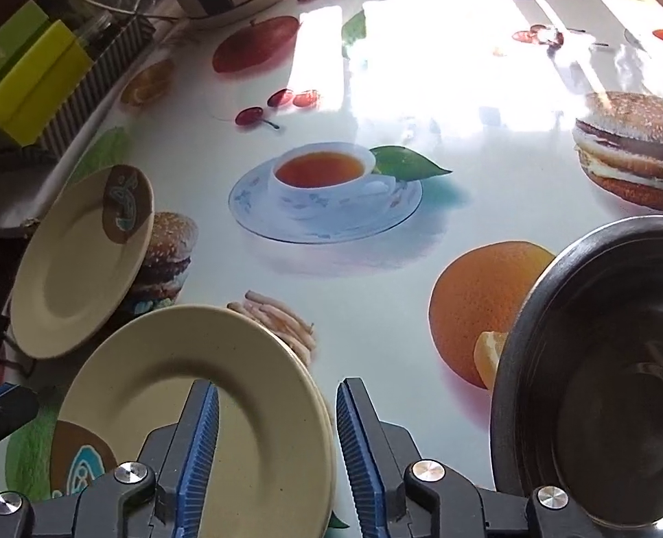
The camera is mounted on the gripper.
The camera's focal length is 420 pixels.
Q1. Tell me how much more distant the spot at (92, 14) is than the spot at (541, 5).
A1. Measured from the camera, the spot at (92, 14) sits behind the spot at (541, 5) by 7.0 inches.

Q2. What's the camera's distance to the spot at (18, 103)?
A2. The spot at (18, 103) sits 13.4 inches from the camera.

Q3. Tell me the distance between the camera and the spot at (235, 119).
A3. Relative to the camera, the spot at (235, 119) sits at a depth of 10.9 inches.

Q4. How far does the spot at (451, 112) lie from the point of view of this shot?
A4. The camera depth at the spot at (451, 112) is 8.6 inches.

